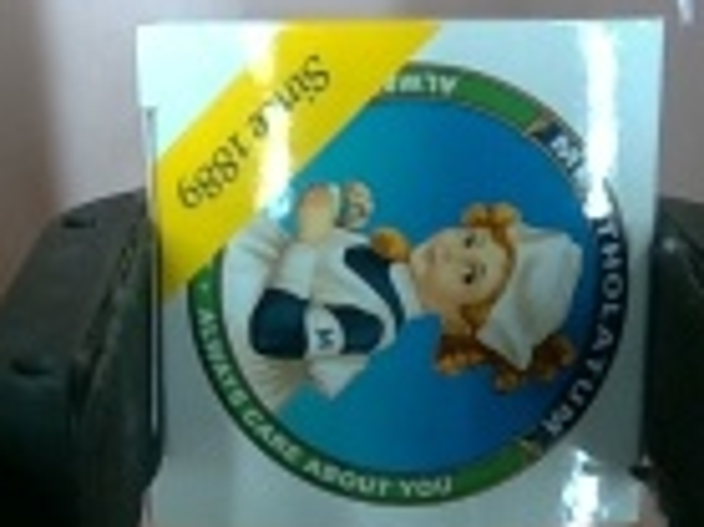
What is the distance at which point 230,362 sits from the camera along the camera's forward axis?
9.5 cm

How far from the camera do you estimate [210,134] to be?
0.09 m

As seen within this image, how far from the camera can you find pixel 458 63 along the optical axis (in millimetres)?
90

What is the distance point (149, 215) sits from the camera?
3.74 inches

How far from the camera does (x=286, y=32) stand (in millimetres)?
90

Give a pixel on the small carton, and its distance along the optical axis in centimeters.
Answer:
(402, 276), 9.3 centimeters

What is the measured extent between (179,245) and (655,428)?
0.141ft

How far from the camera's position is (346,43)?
0.09 metres

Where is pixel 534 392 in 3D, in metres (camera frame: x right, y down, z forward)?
(0.015, 0.011, 0.095)

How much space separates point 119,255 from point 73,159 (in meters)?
0.09

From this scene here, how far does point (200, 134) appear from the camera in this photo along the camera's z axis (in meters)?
0.09

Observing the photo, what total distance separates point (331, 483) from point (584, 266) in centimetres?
2.8

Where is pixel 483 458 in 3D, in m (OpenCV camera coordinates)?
(0.011, 0.017, 0.096)

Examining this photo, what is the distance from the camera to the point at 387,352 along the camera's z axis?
9.4cm
